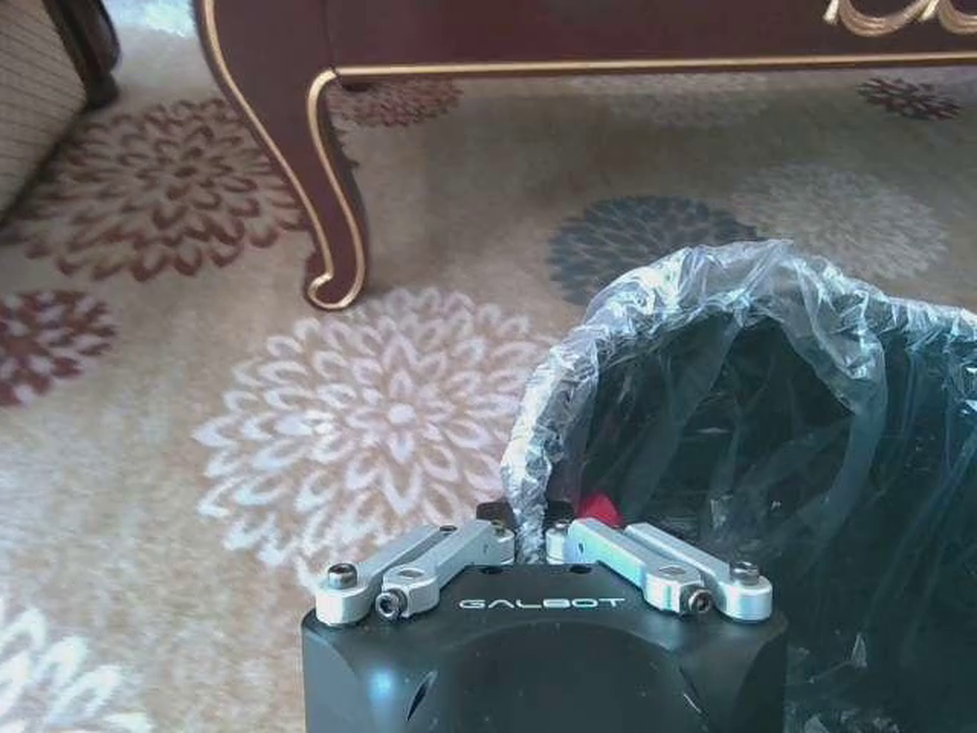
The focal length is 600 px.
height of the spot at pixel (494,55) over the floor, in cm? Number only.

32.9

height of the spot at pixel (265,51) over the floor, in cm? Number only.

33.7

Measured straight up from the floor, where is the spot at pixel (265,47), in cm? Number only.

34.1

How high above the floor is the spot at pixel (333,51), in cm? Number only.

33.6

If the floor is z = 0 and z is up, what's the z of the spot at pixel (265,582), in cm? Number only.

0.0

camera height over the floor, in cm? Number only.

56.9

